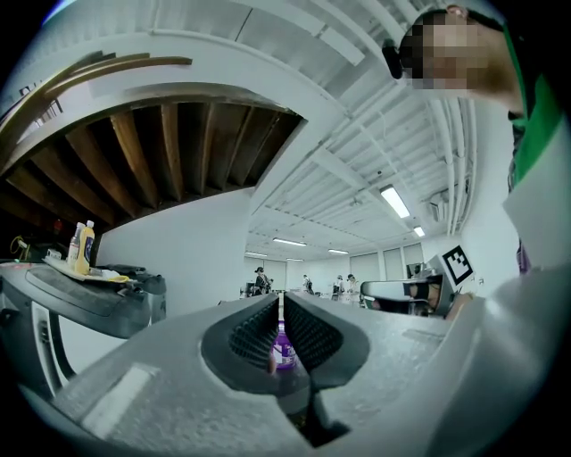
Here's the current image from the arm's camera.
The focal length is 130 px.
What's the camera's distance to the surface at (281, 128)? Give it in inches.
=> 46.5 in
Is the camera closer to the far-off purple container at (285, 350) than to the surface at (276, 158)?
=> yep
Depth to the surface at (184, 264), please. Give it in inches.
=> 51.0 in
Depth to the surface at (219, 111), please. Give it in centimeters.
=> 75.1 cm
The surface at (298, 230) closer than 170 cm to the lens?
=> nope
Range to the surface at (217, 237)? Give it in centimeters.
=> 159.9 cm
